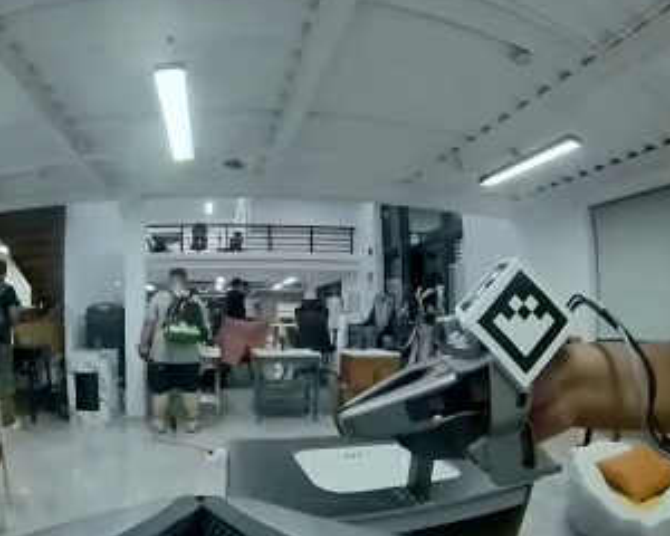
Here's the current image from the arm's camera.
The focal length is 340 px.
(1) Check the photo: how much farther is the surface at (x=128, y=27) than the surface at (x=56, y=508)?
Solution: It's 0.48 m deeper.
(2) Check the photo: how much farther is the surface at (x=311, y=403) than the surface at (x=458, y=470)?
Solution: It's 3.14 m deeper.
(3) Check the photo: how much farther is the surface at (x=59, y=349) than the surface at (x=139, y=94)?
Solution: It's 0.79 m deeper.
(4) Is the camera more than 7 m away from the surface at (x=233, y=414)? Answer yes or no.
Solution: no
